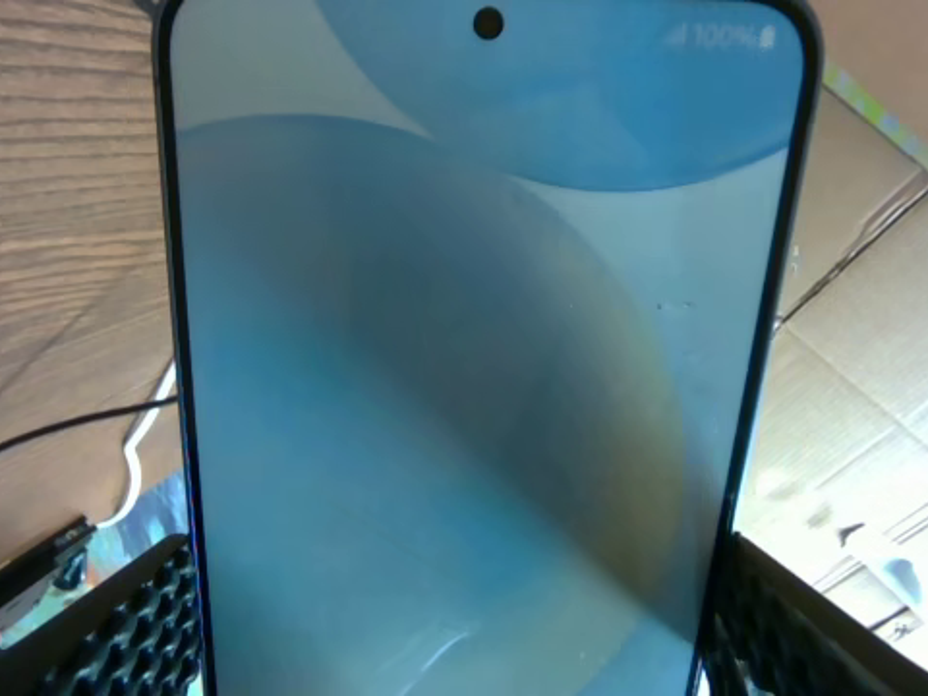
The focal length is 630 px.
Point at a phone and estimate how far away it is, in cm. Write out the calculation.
Pixel: (480, 182)
Edges: (176, 348), (766, 348)
Size in the image = 766 - 176 = 590 px
Physical size ~ 7.1 cm
Distance = focal length * physical size / size in the image = 630 * 7.1 / 590 = 7.6 cm
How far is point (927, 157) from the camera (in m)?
0.669
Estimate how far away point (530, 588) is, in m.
0.085
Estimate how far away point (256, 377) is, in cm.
7.8
